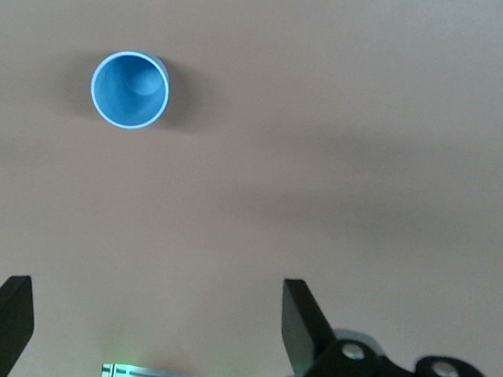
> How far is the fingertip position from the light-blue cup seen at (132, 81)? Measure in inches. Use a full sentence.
From the fingertips, the distance to the light-blue cup seen at (132, 81) comes to 15.3 in.
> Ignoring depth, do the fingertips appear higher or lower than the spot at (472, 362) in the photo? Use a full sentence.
The fingertips are higher in the photo.
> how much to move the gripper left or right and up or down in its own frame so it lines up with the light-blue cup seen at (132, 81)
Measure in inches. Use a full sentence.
The alignment correction needed for the light-blue cup seen at (132, 81) in gripper coordinates is 2.2 in to the left and 3.1 in up.
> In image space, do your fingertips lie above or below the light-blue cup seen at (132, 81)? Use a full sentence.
The fingertips appear below the light-blue cup seen at (132, 81) in the shot.
